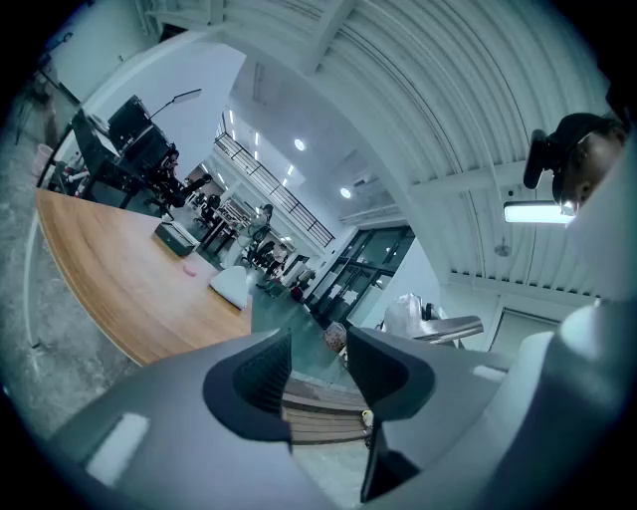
Does pixel column 378, row 324 sit beyond the 390 centimetres mark from the camera? True or false? false
In terms of distance to the camera, which is greater: pixel column 315, row 143 or pixel column 258, row 175? pixel column 258, row 175
How far does pixel column 429, row 228 lie from the point of view of this shot? 175 centimetres
depth of pixel column 342, row 366 259 centimetres
What's the depth of pixel column 313, row 191 in this frame? 622 centimetres
